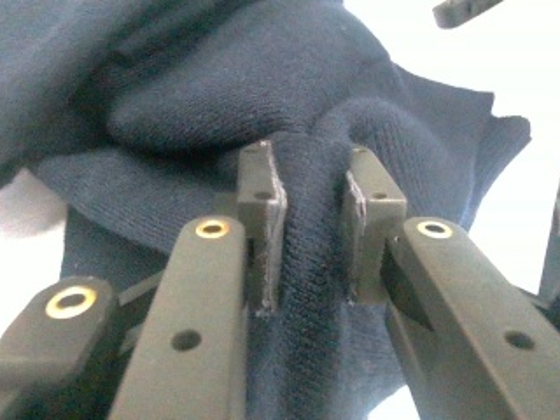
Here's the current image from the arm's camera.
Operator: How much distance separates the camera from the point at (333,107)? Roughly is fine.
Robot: 14 cm.
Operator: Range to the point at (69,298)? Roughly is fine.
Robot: 7 cm.
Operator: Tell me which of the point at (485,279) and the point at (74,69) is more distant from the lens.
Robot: The point at (74,69).
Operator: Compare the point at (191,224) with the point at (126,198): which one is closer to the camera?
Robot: The point at (191,224).
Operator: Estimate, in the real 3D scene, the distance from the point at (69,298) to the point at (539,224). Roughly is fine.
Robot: 26 cm.
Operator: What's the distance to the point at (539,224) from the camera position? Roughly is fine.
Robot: 23 cm.
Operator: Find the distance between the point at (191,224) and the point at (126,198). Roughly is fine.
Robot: 5 cm.
